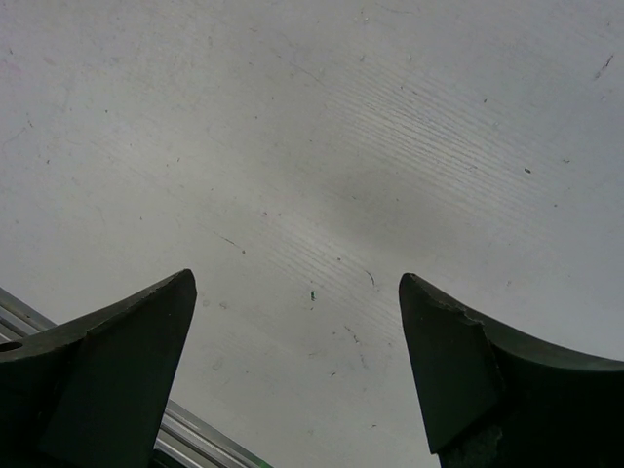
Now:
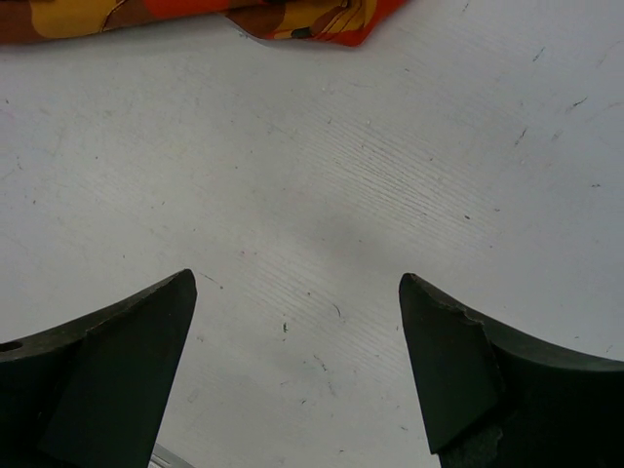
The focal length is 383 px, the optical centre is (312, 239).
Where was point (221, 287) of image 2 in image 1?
[243, 251]
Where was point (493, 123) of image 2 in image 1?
[568, 51]
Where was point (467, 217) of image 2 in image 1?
[527, 171]
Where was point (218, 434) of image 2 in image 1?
[245, 403]
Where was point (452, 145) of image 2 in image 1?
[513, 82]
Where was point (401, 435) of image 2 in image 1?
hidden
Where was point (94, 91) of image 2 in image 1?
[98, 35]
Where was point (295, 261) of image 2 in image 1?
[324, 223]
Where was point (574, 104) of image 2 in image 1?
out of view
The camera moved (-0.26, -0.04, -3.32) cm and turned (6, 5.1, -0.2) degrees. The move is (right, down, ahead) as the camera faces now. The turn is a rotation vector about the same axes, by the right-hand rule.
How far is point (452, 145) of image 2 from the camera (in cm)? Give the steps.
Same point in image 1: (513, 82)
Lens distortion: small
Without the rotation = (513, 82) rotated by (-6, -5.1, 0.2) degrees = (466, 133)
Parallax in x = 466 - 452 = 14 px
Pixels from centre = 466 - 312 = 154 px
Depth = (focal length * move right - pixels from centre * move ahead) / parallax = (383 * (-0.26) - 154 * (-3.32)) / 14 = (-99.58 - (-511.28)) / 14 = 411.7 / 14 = 29.4 cm
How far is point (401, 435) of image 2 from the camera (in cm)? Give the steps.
Same point in image 1: hidden, so can't triangulate
Depth by eye ~ 30.4 cm
